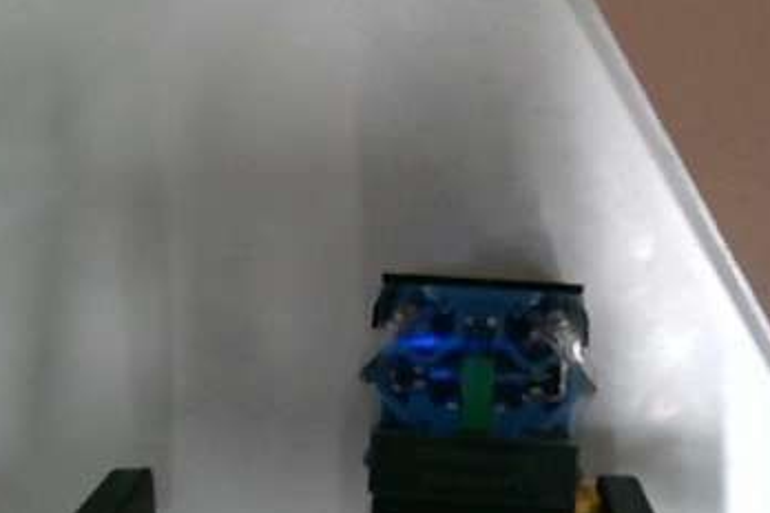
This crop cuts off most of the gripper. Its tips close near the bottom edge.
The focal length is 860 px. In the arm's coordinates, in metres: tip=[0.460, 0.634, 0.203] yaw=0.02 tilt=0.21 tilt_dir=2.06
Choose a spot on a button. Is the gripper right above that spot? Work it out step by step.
Button: pixel (474, 469)
Spot straight below the gripper: (382, 505)
Gap right in the image ≈ 0.018 m
Gap up in the image ≈ 0.014 m
Image right, in the arm's axes = (cos(yaw), sin(yaw)) = (cos(0.02), sin(0.02)) = (1.000, 0.020)
Image up, in the arm's axes = (-sin(yaw), cos(yaw)) = (-0.020, 1.000)
Move = gap right × image right + gap up × image up = 0.018 × (1.000, 0.020) + 0.014 × (-0.020, 1.000) = (0.018, 0.014) m
Target = tip + move = (0.460, 0.634) + (0.018, 0.014) = (0.478, 0.648) m
Length of the move = √(0.018² + 0.014²) = 0.023 m
Lined up (within 0.02 m)? 0.023 ≥ 0.02, so no
